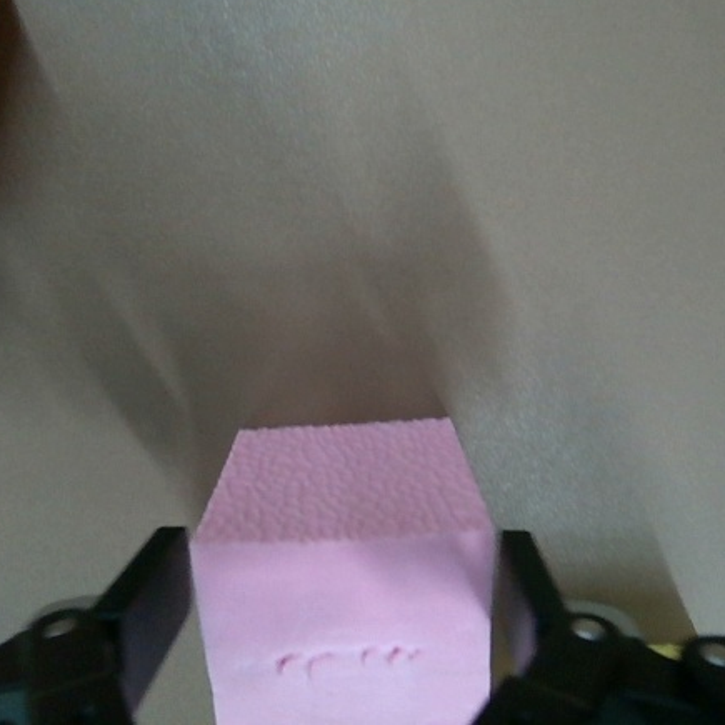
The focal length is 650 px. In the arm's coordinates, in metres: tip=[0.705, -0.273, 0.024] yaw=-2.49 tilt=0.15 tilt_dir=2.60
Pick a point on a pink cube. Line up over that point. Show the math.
Pink cube: pixel (342, 549)
Going straight down, the gripper lands at: (343, 576)
Error right in the picture ≈ 0.001 m
Error up in the picture ≈ 0.027 m
Picture right, in the arm's axes = (cos(yaw), sin(yaw)) = (cos(-2.49), sin(-2.49)) = (-0.795, -0.606)
Picture up, in the arm's axes = (-sin(yaw), cos(yaw)) = (0.606, -0.795)
Move = error right × picture right + error up × picture up = 0.001 × (-0.795, -0.606) + 0.027 × (0.606, -0.795) = (0.016, -0.022) m
Target = tip + move = (0.705, -0.273) + (0.016, -0.022) = (0.721, -0.295) m
Length of the move = √(0.016² + (-0.022)²) = 0.027 m
Lined up to begin with (within 0.02 m)? 0.027 ≥ 0.02, so no
